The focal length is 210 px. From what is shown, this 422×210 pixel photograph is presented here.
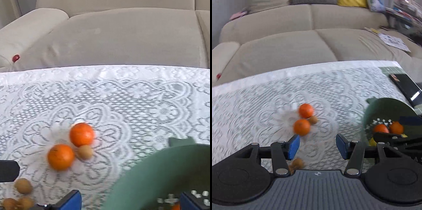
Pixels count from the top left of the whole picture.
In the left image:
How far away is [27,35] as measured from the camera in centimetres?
97.5

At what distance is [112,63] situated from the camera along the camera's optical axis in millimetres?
617

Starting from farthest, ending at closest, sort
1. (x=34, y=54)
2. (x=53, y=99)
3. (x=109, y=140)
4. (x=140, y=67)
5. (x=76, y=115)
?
(x=34, y=54) > (x=140, y=67) > (x=53, y=99) > (x=76, y=115) > (x=109, y=140)

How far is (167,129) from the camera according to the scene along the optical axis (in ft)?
1.192

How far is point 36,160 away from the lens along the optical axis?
36.6cm

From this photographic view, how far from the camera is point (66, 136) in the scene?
0.397 meters

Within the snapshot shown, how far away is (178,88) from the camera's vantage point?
451 millimetres

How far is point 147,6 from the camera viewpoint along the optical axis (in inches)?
42.73

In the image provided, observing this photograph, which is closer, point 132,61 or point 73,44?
point 132,61

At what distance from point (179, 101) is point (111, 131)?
6.02 inches

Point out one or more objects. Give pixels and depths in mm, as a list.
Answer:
- green bowl [191, 163]: 233 mm

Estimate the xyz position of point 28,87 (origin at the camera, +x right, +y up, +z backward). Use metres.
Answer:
(-0.219, 0.057, -0.588)

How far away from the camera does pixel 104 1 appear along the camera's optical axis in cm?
115.1

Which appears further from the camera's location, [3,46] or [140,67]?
[3,46]

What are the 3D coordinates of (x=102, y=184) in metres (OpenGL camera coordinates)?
(-0.006, -0.117, -0.303)

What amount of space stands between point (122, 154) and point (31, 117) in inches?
9.61

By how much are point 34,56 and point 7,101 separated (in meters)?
0.288

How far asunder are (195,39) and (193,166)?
57.4cm
